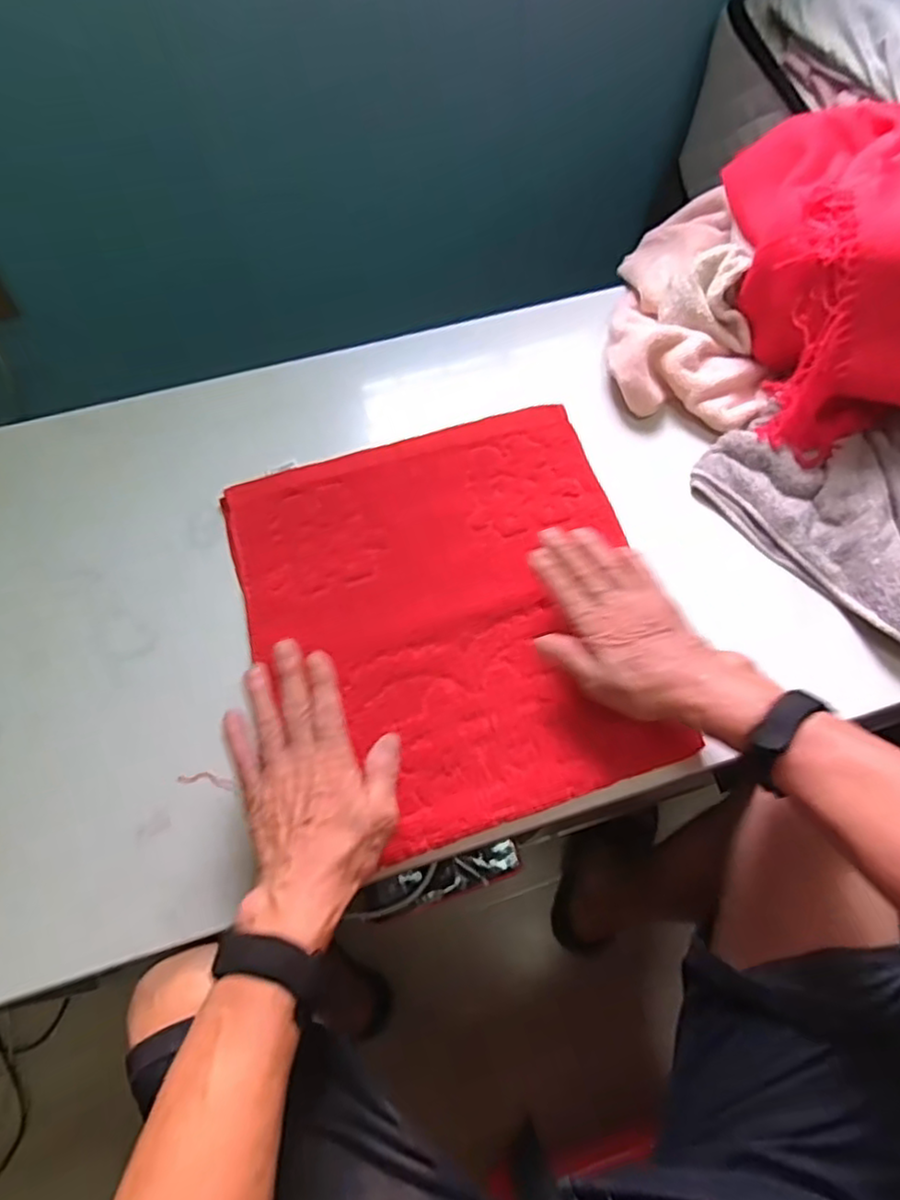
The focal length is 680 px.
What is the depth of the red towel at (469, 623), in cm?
55.9
